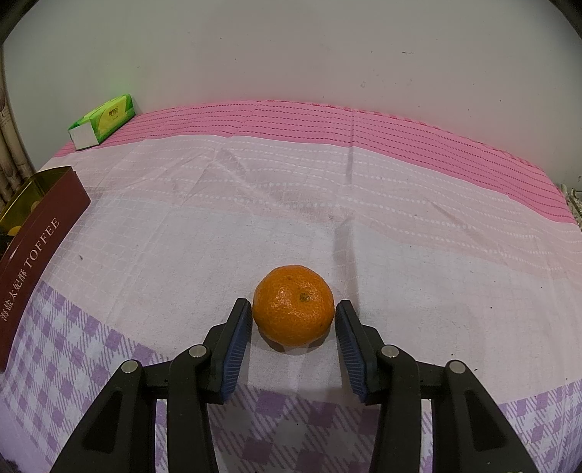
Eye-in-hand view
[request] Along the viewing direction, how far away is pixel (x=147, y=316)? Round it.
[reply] 0.12 m
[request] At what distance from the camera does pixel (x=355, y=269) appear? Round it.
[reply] 0.14 m
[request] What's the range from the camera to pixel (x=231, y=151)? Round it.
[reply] 0.24 m
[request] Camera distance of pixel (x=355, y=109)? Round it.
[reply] 0.33 m
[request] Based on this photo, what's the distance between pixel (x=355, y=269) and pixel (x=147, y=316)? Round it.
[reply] 0.13 m
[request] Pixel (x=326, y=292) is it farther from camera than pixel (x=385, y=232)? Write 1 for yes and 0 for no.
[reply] 0
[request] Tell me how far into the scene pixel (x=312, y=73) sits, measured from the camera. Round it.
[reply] 0.31 m
